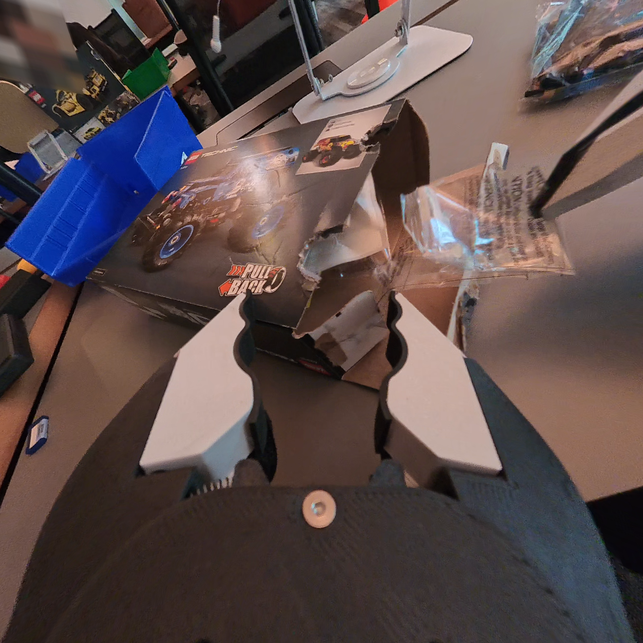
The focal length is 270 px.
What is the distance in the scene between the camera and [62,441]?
272 millimetres

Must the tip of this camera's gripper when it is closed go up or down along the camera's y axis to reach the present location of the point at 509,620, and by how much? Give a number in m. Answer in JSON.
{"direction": "down", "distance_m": 0.057}

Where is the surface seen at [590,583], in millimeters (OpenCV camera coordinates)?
(44, 42, 44)

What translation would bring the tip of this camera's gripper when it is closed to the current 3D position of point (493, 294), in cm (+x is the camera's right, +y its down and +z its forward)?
(11.1, -0.2, 2.3)

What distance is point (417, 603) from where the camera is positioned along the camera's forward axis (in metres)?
0.039

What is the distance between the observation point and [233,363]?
0.285 feet

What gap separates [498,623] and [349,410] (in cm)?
13.8

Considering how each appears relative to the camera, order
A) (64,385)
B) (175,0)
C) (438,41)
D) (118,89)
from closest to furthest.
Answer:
(64,385) < (438,41) < (175,0) < (118,89)

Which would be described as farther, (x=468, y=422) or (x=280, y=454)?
(x=280, y=454)

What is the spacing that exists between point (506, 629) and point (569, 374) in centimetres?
14.6

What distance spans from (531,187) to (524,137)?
165 mm

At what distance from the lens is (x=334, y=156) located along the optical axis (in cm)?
19.0

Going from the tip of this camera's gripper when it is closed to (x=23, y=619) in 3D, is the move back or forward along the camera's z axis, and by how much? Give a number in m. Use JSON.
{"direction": "back", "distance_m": 0.111}

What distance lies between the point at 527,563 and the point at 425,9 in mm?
691

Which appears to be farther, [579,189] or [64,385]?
[64,385]

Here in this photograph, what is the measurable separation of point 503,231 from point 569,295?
0.082 meters

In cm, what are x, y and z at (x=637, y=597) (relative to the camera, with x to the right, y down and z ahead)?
(13.1, 11.4, 11.2)

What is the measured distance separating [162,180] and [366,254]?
30.6cm

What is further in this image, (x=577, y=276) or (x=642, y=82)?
(x=577, y=276)

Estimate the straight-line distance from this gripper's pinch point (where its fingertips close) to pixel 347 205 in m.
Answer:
0.055

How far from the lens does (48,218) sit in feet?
1.274

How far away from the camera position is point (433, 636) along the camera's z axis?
3.6cm

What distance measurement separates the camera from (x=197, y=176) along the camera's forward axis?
0.272 metres

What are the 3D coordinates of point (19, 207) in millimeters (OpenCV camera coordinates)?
(-1725, -650, 1542)

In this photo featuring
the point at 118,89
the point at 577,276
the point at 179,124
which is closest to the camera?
the point at 577,276

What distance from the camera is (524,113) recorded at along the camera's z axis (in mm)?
242

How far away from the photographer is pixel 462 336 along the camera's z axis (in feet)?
0.544
